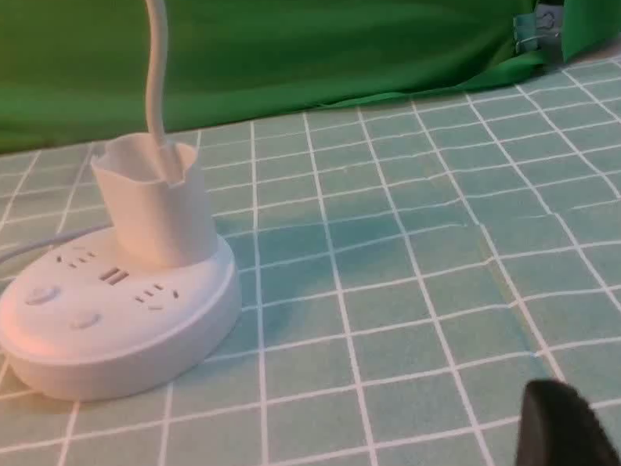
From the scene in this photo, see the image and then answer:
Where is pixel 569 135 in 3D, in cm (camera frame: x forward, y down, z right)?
(52.7, -7.3, 19.5)

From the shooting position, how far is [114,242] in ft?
1.413

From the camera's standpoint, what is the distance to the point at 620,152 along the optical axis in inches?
19.55

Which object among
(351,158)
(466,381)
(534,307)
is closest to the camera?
(466,381)

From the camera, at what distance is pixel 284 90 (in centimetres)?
63.6

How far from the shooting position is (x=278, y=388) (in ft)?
1.165

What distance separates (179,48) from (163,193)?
0.284m

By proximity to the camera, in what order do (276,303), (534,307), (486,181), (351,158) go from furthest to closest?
1. (351,158)
2. (486,181)
3. (276,303)
4. (534,307)

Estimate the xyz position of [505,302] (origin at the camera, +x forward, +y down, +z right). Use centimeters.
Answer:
(38.2, 3.8, 10.6)

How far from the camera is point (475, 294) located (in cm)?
39.2

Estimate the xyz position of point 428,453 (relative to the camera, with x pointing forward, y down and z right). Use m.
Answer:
(0.309, 0.097, 0.052)

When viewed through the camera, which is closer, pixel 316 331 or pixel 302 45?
pixel 316 331

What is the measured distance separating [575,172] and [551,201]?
0.041 m

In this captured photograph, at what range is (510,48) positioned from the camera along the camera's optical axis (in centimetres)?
62.1

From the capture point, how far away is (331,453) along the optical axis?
317 mm

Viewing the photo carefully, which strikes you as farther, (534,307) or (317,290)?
(317,290)

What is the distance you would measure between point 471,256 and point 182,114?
324mm

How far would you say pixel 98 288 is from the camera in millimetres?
393

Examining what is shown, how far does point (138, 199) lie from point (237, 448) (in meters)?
0.140

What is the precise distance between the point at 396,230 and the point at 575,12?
12.05 inches

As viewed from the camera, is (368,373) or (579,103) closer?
(368,373)

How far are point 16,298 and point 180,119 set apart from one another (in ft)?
0.919

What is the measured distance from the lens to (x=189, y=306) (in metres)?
0.371
